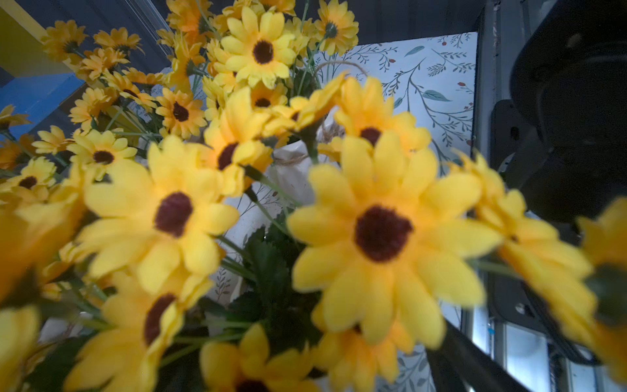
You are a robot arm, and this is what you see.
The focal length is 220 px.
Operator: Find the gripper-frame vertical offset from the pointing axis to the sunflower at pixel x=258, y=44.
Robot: It's 10.4 centimetres up.
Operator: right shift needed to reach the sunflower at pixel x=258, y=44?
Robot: No.
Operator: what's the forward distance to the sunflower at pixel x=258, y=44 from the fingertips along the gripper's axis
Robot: 9.2 centimetres more.
